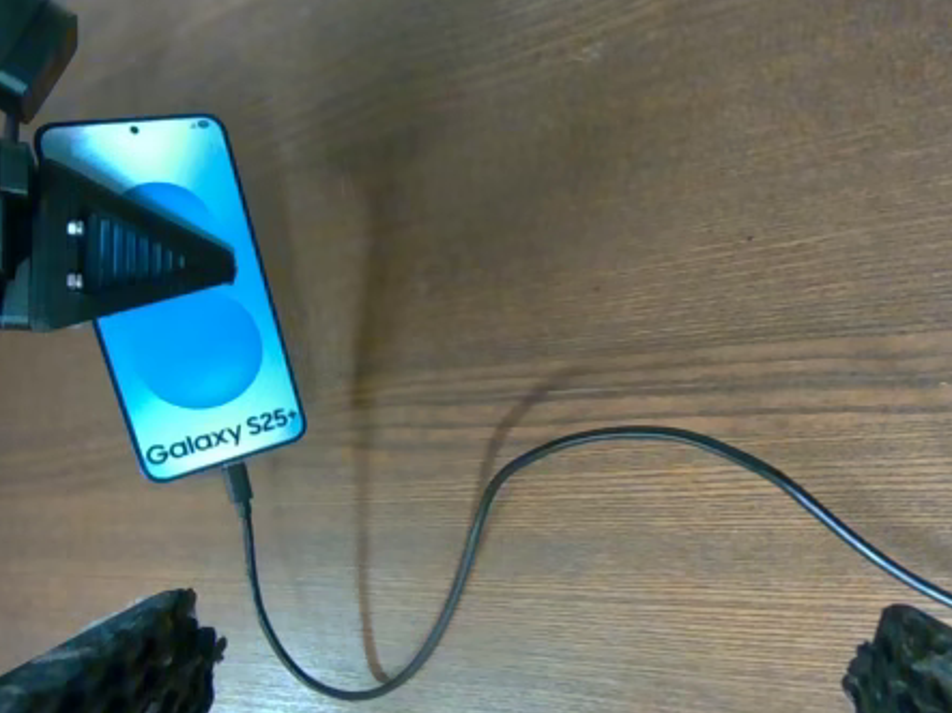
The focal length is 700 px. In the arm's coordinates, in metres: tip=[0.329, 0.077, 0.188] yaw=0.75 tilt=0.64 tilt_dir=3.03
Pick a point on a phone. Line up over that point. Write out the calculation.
Phone: pixel (196, 361)
Going straight down, the gripper lands at: (765, 490)
Offset right in the picture ~ -0.235 m
Offset up in the picture ~ 0.050 m
Picture right, in the arm's axes = (cos(yaw), sin(yaw)) = (cos(0.75), sin(0.75)) = (0.732, 0.682)
Picture up, in the arm's axes = (-sin(yaw), cos(yaw)) = (-0.682, 0.732)
Move = offset right * picture right + offset up * picture up = -0.235 * (0.732, 0.682) + 0.050 * (-0.682, 0.732) = (-0.206, -0.124) m
Goal = tip + move = (0.329, 0.077) + (-0.206, -0.124) = (0.123, -0.047) m
Length of the move = sqrt((-0.206)**2 + (-0.124)**2) = 0.240 m
Lined up before moving (within 0.02 m)? 0.240 >= 0.02, so no
